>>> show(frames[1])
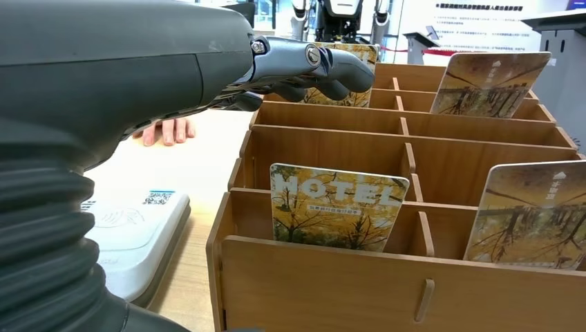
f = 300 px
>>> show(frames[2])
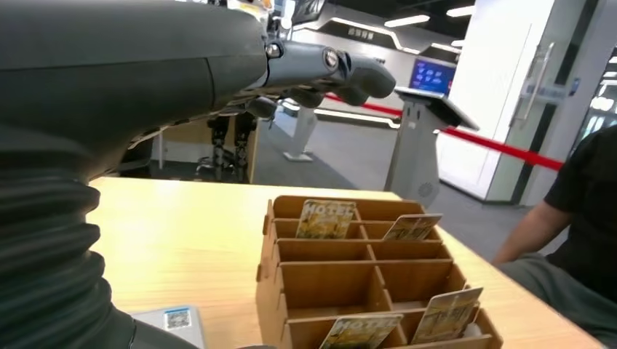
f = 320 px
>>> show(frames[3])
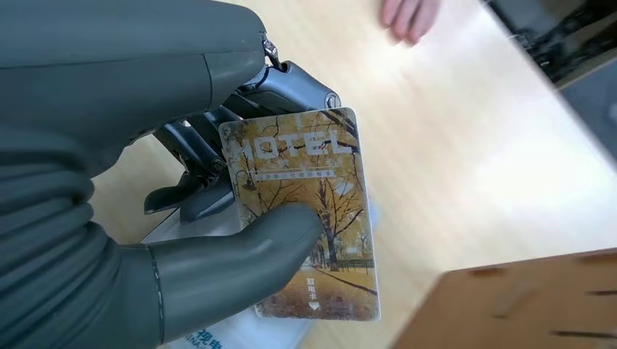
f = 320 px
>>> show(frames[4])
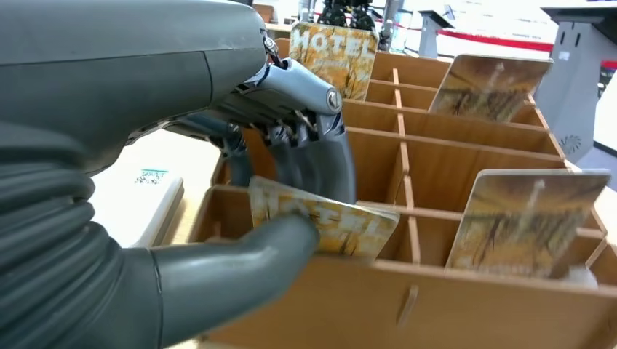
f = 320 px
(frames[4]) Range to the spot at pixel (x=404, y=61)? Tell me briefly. It's about 25.6 centimetres away.
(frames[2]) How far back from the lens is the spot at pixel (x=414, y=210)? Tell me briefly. It's 41.6 centimetres away.
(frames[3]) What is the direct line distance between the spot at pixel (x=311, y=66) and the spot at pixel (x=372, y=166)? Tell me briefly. Roughly 10.0 centimetres.
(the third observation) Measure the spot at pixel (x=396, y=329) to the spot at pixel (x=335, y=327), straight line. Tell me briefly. That's roughly 4.7 centimetres.
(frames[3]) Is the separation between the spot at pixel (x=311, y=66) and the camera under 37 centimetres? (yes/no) Yes
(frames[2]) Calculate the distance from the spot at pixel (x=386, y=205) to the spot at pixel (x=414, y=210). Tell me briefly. Somewhere around 4.4 centimetres.
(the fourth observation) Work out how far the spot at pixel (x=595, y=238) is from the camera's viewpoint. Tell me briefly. Around 16.7 centimetres.
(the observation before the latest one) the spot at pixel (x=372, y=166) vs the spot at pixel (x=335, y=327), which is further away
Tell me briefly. The spot at pixel (x=372, y=166) is the farther one.
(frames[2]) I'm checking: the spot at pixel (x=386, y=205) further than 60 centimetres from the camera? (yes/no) No
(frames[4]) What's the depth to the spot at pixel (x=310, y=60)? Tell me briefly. 21.6 centimetres or so.
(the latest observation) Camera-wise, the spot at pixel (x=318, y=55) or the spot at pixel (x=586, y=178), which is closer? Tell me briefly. The nearer one is the spot at pixel (x=586, y=178).
